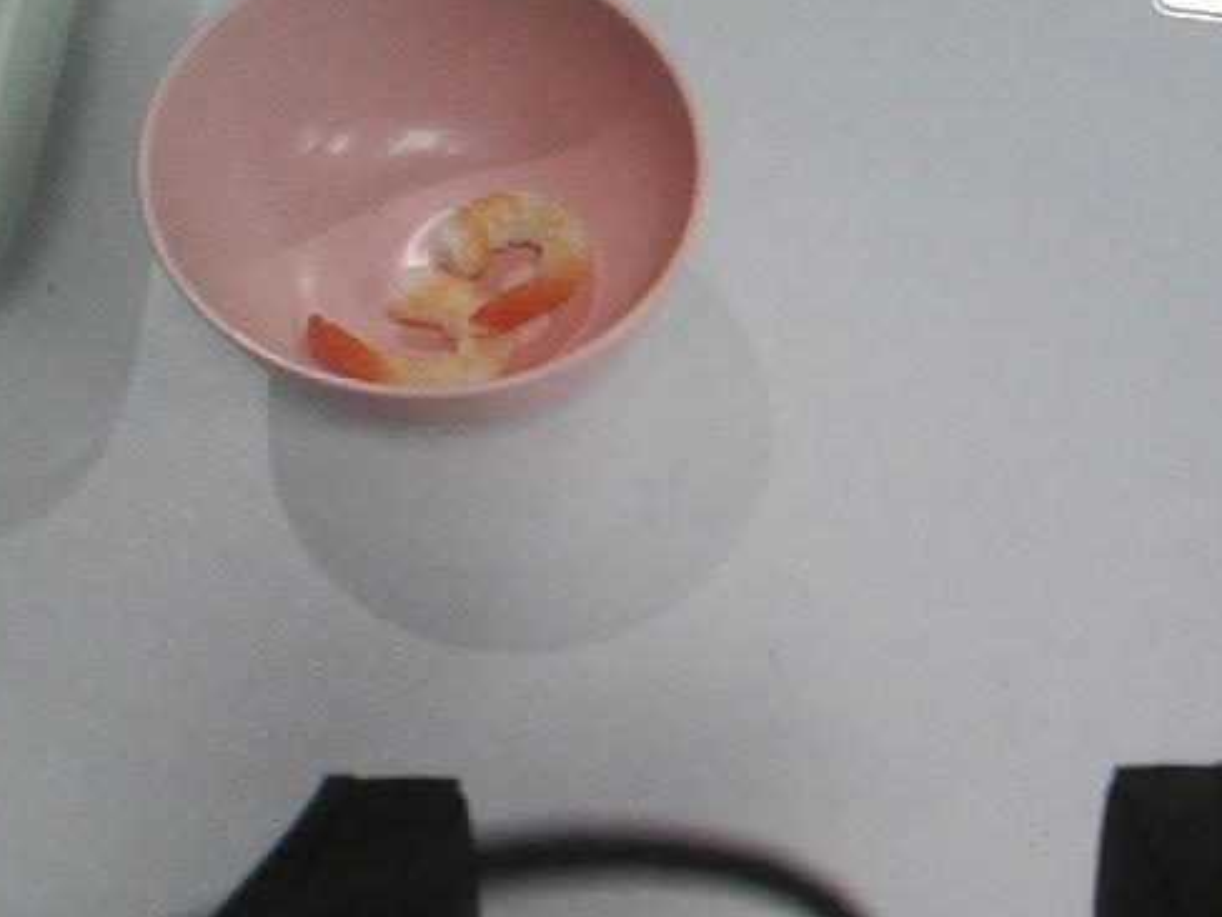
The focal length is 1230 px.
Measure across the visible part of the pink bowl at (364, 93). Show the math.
Actual size ≈ 13.2 cm
Opposite edges: (138, 181), (702, 181)
Apparent size = 702 - 138 = 564 px
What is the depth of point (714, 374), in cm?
35.7
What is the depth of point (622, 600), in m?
0.33
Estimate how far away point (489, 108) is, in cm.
35.3
